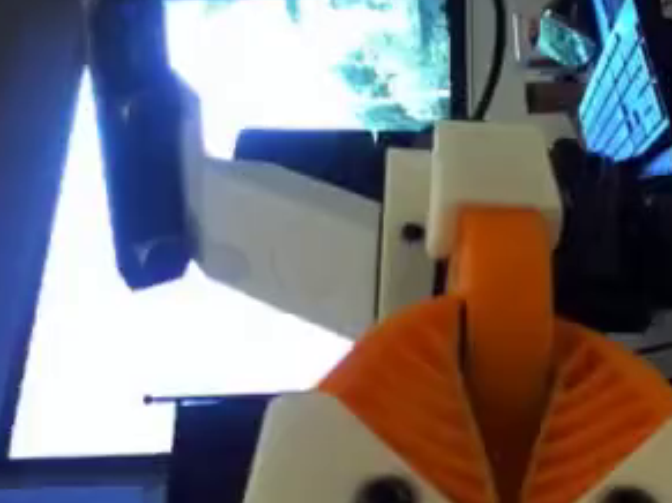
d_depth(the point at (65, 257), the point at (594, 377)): 2.42 metres.
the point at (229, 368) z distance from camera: 2.37 metres.
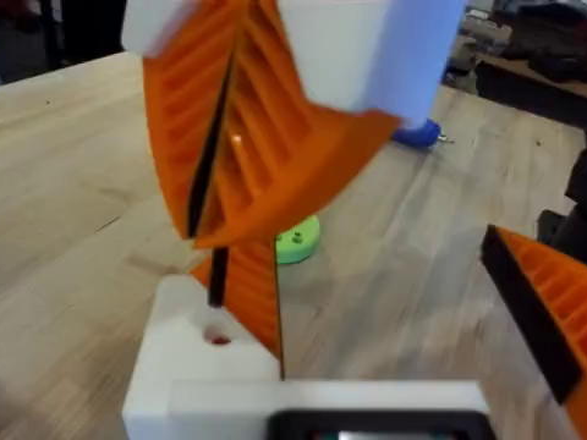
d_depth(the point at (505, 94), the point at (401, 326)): 1.09 metres.
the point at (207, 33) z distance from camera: 0.14 metres.
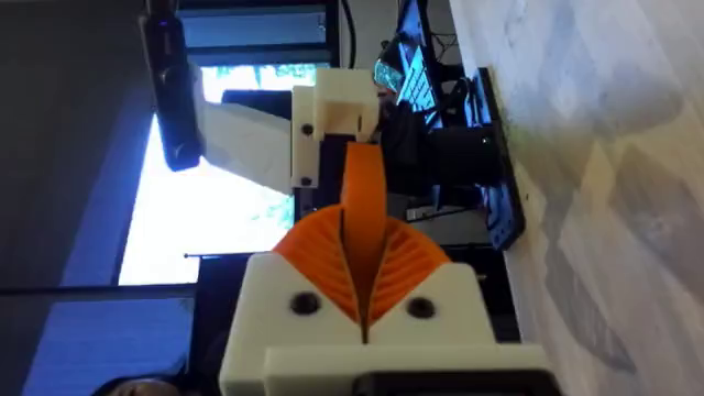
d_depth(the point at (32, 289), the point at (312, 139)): 1.82 metres.
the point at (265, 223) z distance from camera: 2.30 metres.
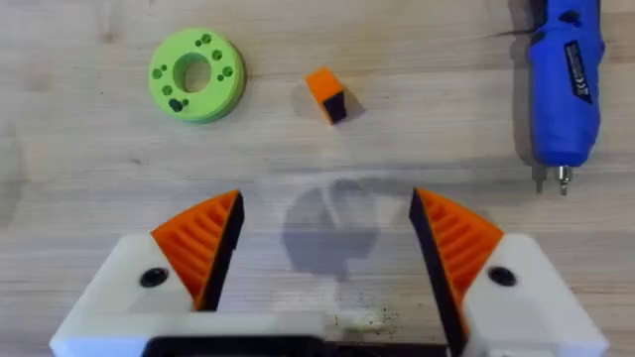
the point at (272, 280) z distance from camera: 0.35 metres.
